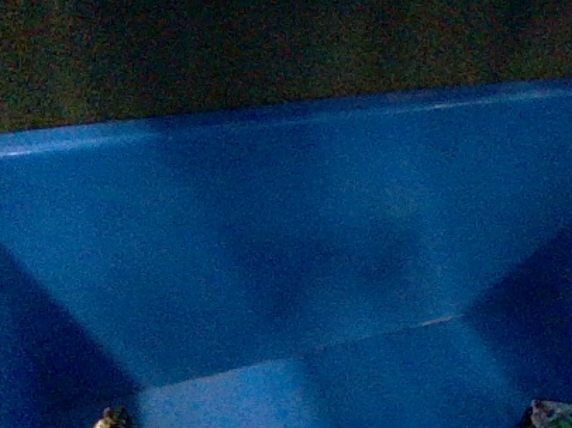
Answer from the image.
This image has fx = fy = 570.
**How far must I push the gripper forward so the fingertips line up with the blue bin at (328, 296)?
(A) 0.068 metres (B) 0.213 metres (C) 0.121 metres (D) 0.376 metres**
(B) 0.213 metres

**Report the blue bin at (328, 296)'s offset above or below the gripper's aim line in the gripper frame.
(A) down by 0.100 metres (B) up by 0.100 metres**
(A) down by 0.100 metres

